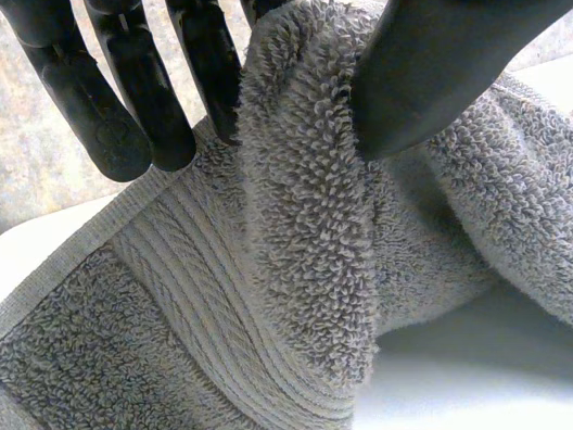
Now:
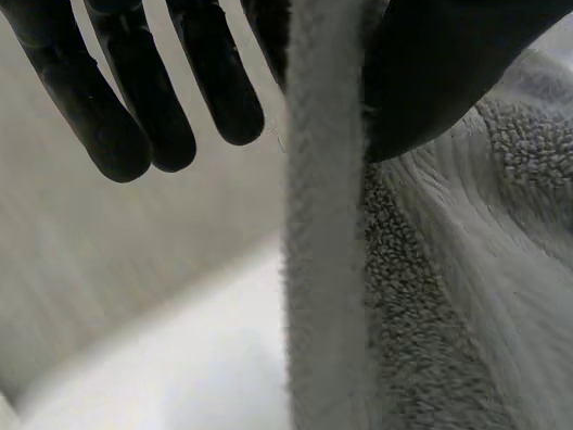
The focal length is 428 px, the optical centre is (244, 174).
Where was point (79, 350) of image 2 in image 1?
[56, 202]
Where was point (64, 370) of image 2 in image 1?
[41, 215]
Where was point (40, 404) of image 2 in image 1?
[17, 233]
